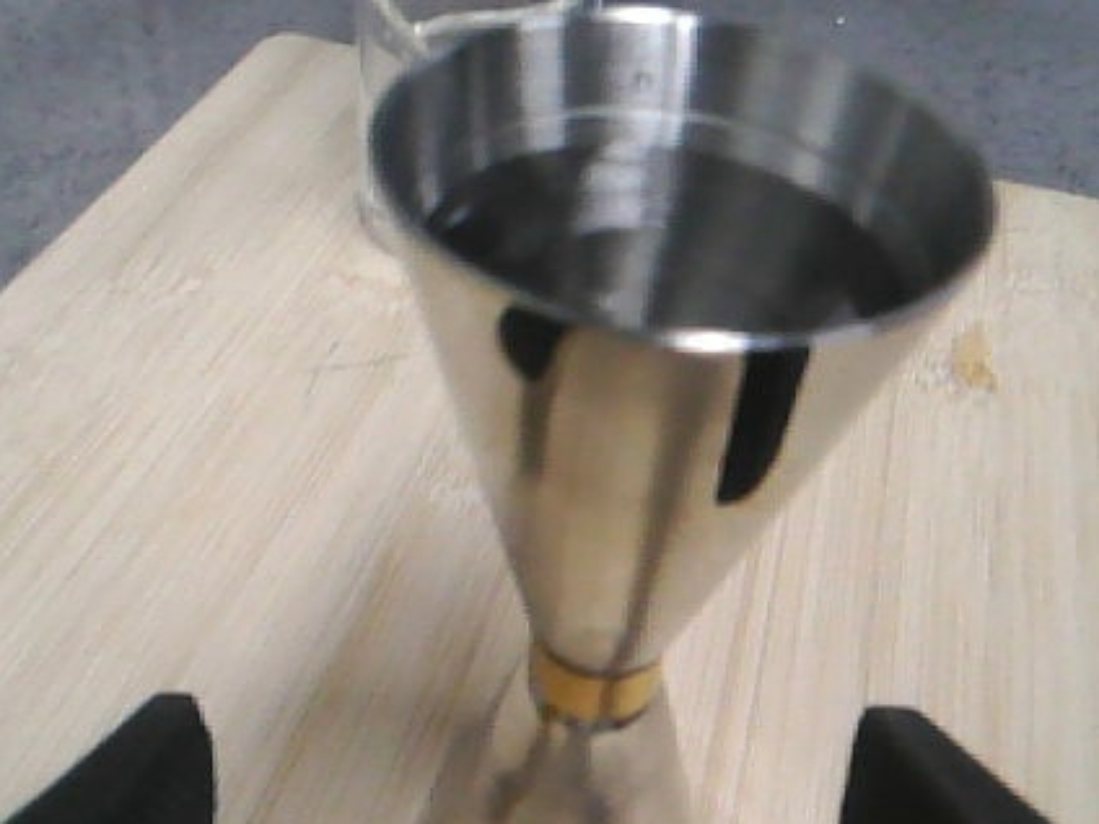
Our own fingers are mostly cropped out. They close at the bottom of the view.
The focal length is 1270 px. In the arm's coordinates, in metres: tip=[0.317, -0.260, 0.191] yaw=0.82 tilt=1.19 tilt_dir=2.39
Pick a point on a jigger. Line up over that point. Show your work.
Jigger: pixel (682, 229)
Going straight down, the gripper lands at: (533, 788)
Offset right in the picture ≈ 0.011 m
Offset up in the picture ≈ 0.035 m
Picture right, in the arm's axes = (cos(yaw), sin(yaw)) = (cos(0.82), sin(0.82)) = (0.682, 0.731)
Picture up, in the arm's axes = (-sin(yaw), cos(yaw)) = (-0.731, 0.682)
Move = offset right · picture right + offset up · picture up = 0.011 · (0.682, 0.731) + 0.035 · (-0.731, 0.682) = (-0.018, 0.032) m
Goal = tip + move = (0.317, -0.260) + (-0.018, 0.032) = (0.299, -0.228) m
Length of the move = √((-0.018)² + 0.032²) = 0.037 m
Lined up already (within 0.02 m)? 0.037 ≥ 0.02, so no
